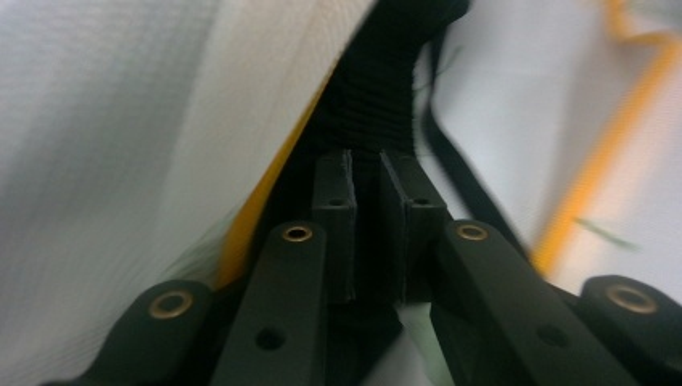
### Which one is more distant from the lens: the spot at x=525, y=100 or the spot at x=447, y=296? Answer in a sentence.
The spot at x=525, y=100 is the more distant one.

### I want to know how far the spot at x=402, y=221 is from the camera. (in m) Answer in a sentence.
I'd say 0.082 metres.

### Farther one, the spot at x=612, y=306 or the spot at x=412, y=180? Answer in a sentence.
It would be the spot at x=412, y=180.

### Could you check if the spot at x=557, y=357 is closer to the camera than 0.06 metres? Answer yes or no.
Yes.

### Judging from the image, how far is the spot at x=557, y=357 from the spot at x=402, y=221 in m? Tell me briefly.
Best guess: 0.042 metres.

### How far is the spot at x=447, y=296 away from the spot at x=177, y=301 in m? Tell me briefly.
About 0.052 metres apart.

### distance camera the spot at x=177, y=301
(in m) Answer in a sentence.
The camera is 0.062 metres from the spot at x=177, y=301.

